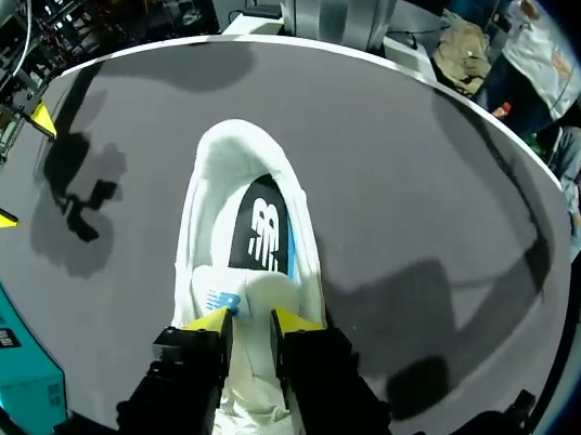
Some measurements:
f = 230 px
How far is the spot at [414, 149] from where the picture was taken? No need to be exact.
I'd say 0.25 m.
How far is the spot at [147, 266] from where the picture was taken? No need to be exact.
I'd say 0.20 m.
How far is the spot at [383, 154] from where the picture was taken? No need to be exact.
I'd say 0.25 m.
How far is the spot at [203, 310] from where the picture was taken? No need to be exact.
I'd say 0.11 m.
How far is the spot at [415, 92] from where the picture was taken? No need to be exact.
I'd say 0.29 m.
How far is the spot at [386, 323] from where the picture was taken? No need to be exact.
I'd say 0.20 m.
